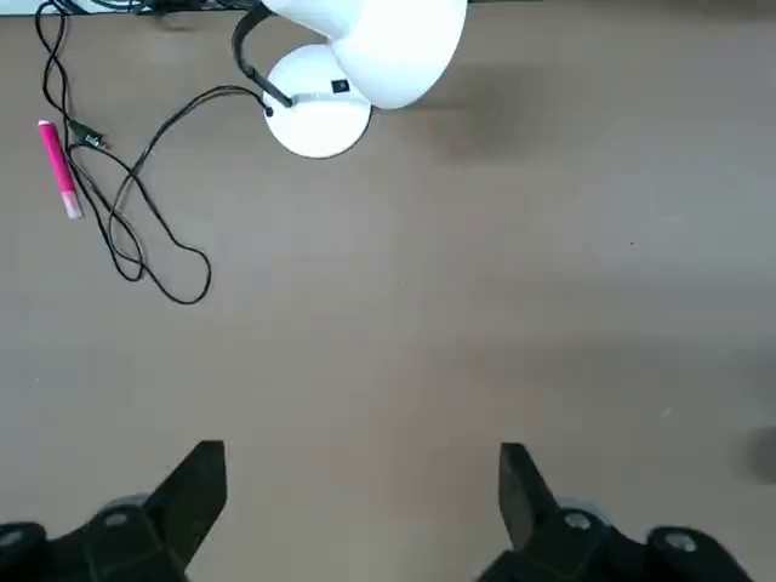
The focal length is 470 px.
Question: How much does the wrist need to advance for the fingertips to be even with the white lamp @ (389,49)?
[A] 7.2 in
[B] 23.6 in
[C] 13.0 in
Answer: [A]

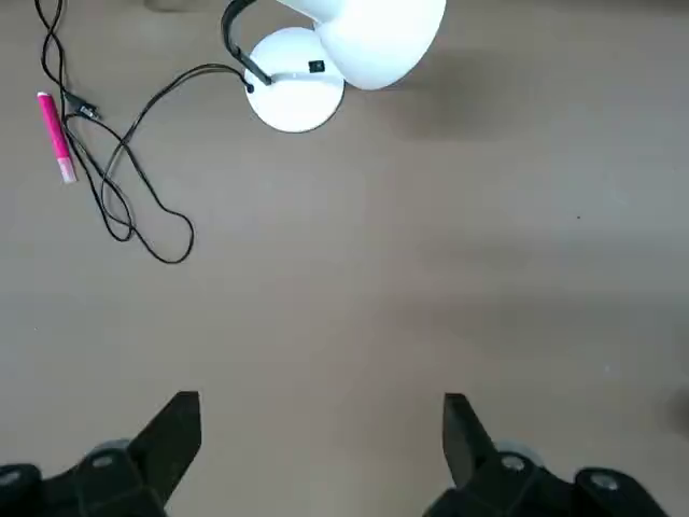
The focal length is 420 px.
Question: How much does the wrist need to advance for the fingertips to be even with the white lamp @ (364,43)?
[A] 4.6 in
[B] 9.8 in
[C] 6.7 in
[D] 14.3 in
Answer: [C]

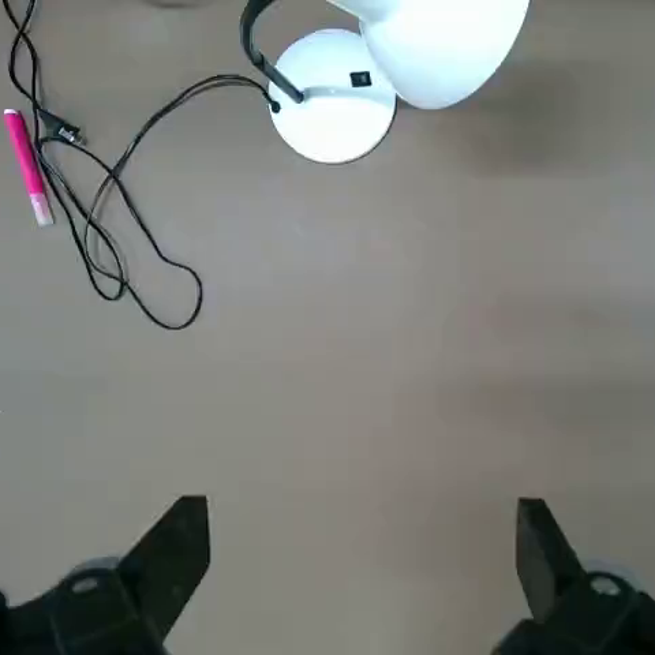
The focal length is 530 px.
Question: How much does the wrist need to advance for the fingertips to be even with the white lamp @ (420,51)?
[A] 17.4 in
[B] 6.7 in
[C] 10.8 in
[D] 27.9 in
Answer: [B]

